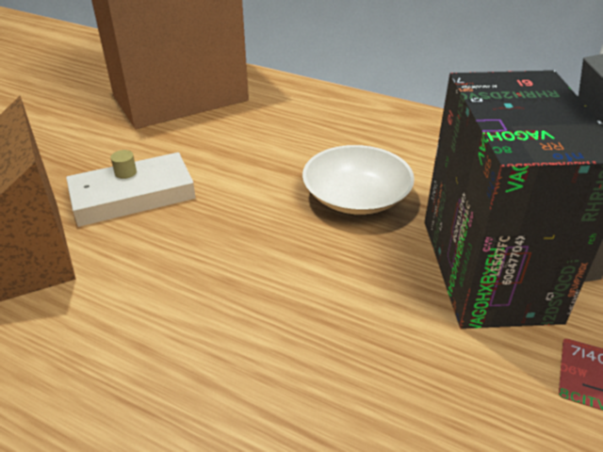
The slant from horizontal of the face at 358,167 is 39 degrees.
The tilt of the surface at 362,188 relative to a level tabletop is 0 degrees.
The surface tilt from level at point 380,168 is 44 degrees.
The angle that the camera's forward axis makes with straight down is 50 degrees.
